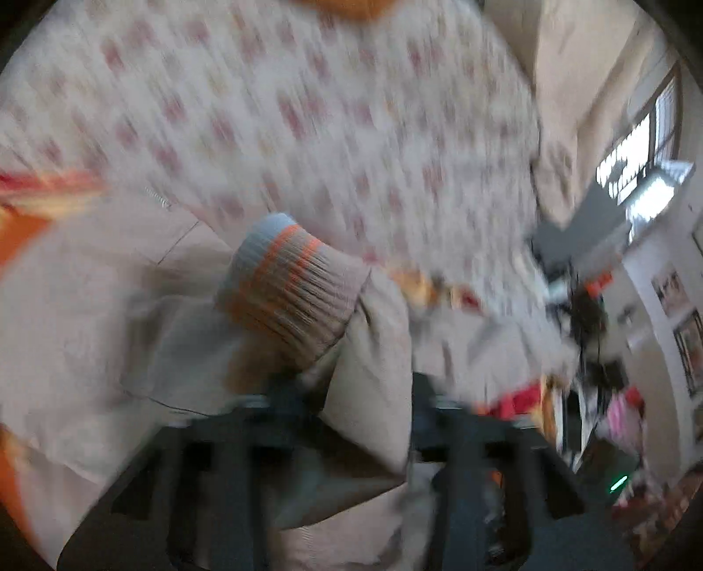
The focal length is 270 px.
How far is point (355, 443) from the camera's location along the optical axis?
0.268 feet

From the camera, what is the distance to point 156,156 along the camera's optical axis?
0.205 m

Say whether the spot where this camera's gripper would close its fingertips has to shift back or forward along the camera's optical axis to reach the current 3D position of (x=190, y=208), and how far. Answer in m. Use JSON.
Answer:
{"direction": "forward", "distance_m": 0.125}

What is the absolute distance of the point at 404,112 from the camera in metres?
0.338

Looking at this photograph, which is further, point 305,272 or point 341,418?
point 305,272

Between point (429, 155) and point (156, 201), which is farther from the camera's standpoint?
point (429, 155)

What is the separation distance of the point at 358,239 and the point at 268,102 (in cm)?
21.8

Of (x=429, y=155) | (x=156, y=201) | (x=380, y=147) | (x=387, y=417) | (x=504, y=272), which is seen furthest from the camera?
(x=504, y=272)

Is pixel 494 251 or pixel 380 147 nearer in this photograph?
pixel 380 147

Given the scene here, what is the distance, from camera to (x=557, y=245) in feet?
2.126

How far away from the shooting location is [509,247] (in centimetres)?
63.9

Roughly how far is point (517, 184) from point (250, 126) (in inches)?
22.95

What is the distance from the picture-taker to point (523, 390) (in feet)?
1.125

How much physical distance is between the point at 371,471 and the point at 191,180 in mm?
298

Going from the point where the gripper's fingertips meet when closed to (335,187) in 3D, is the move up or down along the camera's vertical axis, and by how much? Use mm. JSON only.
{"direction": "up", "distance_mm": 160}

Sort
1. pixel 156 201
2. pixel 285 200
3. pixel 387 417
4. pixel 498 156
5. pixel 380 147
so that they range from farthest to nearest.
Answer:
pixel 498 156
pixel 380 147
pixel 285 200
pixel 156 201
pixel 387 417

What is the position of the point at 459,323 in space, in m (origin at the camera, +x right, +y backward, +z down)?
(0.181, -0.411, 0.058)

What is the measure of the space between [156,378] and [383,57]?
16.68 inches

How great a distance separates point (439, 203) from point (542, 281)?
0.489 m

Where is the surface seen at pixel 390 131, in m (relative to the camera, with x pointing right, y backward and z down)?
(0.061, -0.339, -0.224)

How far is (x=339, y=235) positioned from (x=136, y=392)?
297 millimetres

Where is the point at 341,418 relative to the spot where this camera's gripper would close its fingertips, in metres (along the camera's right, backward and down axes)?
(-0.002, 0.044, 0.011)

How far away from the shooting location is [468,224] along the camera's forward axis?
1.559 ft

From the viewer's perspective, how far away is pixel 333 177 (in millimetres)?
317

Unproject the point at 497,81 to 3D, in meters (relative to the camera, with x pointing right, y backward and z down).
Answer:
(0.278, -0.335, -0.383)

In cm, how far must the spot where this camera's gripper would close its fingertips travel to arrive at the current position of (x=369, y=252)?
28.1

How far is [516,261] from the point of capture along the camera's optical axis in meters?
0.619
